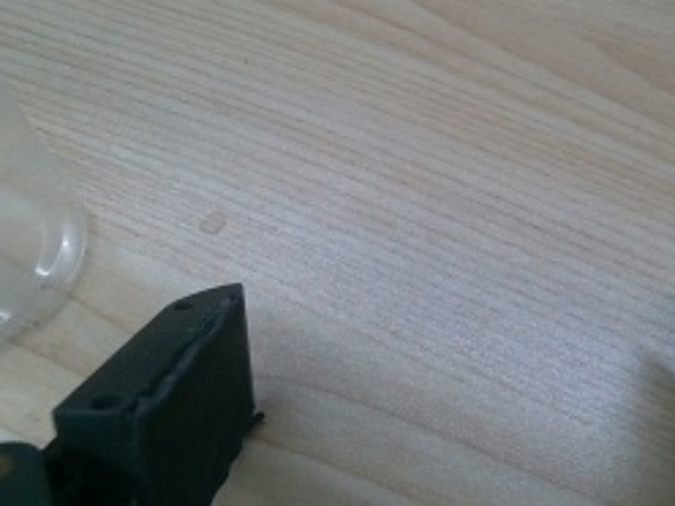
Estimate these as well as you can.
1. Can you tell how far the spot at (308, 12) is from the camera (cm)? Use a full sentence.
The camera is separated from the spot at (308, 12) by 15.8 centimeters.
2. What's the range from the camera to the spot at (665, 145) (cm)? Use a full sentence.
From the lens, the spot at (665, 145) is about 12.3 centimeters away.
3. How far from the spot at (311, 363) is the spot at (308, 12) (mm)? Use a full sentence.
From the spot at (308, 12) to the spot at (311, 363) it is 97 millimeters.
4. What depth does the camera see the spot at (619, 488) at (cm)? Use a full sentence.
The camera is separated from the spot at (619, 488) by 8.9 centimeters.
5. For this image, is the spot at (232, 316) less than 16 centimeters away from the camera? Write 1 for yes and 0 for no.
1
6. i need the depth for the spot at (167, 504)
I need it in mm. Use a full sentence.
From the viewpoint of this photo, the spot at (167, 504) is 65 millimeters away.
